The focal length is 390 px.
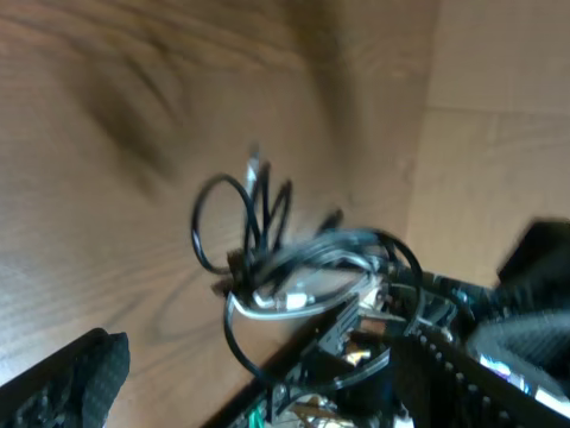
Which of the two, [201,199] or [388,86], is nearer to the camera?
[201,199]

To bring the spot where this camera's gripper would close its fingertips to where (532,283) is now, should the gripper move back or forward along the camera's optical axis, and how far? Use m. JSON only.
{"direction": "forward", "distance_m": 0.082}

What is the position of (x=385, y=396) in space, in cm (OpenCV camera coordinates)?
(12.3, 22.5, 48.1)

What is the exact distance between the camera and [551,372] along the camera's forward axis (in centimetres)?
18.8

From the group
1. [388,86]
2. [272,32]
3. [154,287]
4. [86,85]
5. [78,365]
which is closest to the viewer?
[78,365]

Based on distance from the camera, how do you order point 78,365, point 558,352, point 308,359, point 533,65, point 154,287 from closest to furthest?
point 78,365
point 558,352
point 154,287
point 308,359
point 533,65

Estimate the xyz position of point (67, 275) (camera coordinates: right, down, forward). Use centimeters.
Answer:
(-14.8, 4.2, 25.3)

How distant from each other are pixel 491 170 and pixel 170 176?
0.805 metres

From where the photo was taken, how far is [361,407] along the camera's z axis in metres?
0.486

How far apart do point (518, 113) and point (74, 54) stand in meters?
0.873

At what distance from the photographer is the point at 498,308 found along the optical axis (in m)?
0.169

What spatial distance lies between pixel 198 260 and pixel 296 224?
18.3 centimetres

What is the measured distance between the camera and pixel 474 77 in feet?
2.814

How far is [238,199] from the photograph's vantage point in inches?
15.65

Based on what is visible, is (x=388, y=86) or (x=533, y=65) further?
(x=533, y=65)

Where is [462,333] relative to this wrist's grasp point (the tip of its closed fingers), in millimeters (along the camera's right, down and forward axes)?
(84, 18, 77)

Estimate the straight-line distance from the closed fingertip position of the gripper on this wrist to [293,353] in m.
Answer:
0.500

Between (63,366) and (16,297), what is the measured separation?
0.657ft

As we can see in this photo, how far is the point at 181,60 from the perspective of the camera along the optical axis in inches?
11.70

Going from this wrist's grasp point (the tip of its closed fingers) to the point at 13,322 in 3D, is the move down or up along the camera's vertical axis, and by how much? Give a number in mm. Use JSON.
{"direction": "down", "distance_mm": 34}

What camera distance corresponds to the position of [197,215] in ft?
1.147

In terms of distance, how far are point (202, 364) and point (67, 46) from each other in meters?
0.320

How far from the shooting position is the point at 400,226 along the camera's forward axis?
977 mm

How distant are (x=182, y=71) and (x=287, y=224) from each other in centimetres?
24.7

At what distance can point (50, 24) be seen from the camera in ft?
0.696

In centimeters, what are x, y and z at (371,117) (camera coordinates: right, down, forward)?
(14.3, -16.2, 65.6)

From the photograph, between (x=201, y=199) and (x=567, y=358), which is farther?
(x=201, y=199)
